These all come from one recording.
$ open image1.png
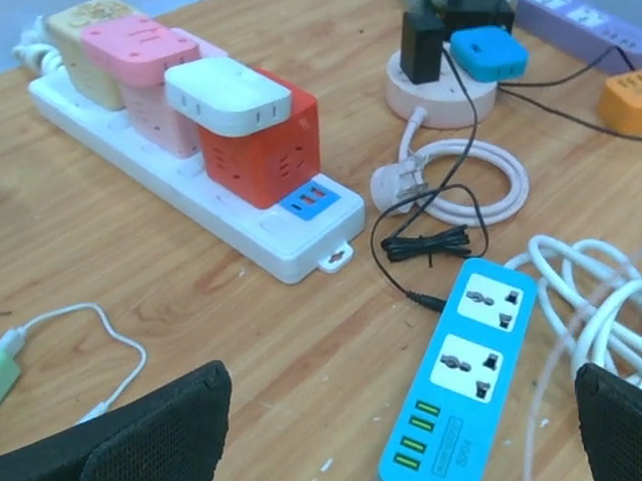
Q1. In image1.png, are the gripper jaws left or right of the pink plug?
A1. Right.

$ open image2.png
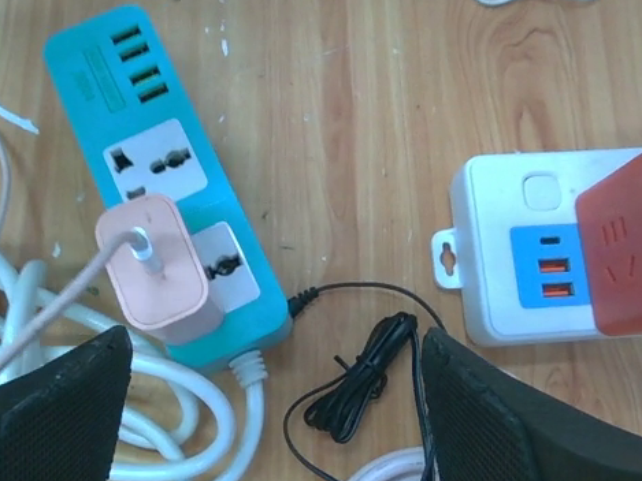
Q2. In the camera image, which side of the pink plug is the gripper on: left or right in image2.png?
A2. Right.

